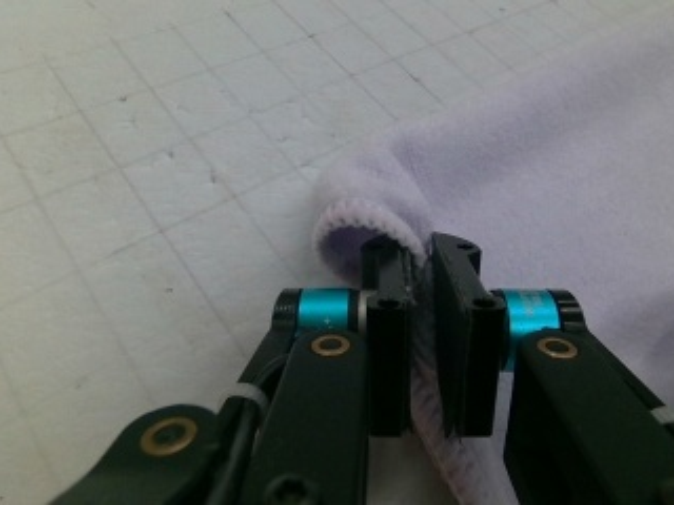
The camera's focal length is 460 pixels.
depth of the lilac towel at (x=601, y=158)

14.9 cm

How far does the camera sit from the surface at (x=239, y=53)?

15.3 cm

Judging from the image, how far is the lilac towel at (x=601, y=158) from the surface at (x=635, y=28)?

8.1 cm

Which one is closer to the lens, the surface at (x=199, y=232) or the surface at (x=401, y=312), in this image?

The surface at (x=401, y=312)

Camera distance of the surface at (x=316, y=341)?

6.8 cm

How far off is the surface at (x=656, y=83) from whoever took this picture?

17.3 cm

